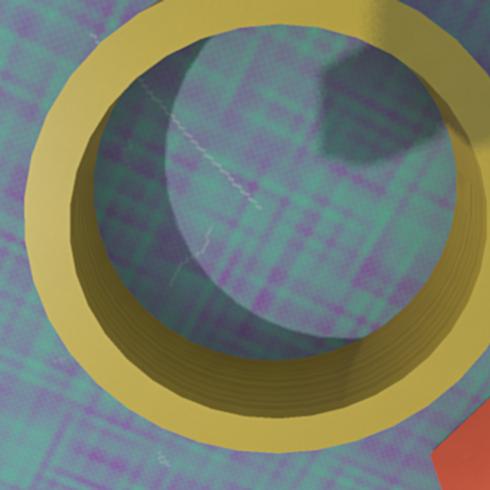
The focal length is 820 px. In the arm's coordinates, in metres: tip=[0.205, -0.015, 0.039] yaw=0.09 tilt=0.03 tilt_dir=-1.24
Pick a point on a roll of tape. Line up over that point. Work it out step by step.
Roll of tape: pixel (295, 387)
Going straight down, the gripper lands at: (258, 229)
Offset right in the image ≈ 0.007 m
Offset up in the image ≈ -0.031 m
Image right, in the arm's axes = (cos(yaw), sin(yaw)) = (cos(0.09), sin(0.09)) = (0.996, 0.090)
Image up, in the arm's axes = (-sin(yaw), cos(yaw)) = (-0.090, 0.996)
Move = offset right * image right + offset up * image up = 0.007 * (0.996, 0.090) + (-0.031) * (-0.090, 0.996) = (0.010, -0.030) m
Goal = tip + move = (0.205, -0.015) + (0.010, -0.030) = (0.215, -0.045) m
Length of the move = sqrt(0.010^2 + (-0.030)^2) = 0.032 m
Lined up before the move (within 0.02 m)? 0.032 >= 0.02, so no
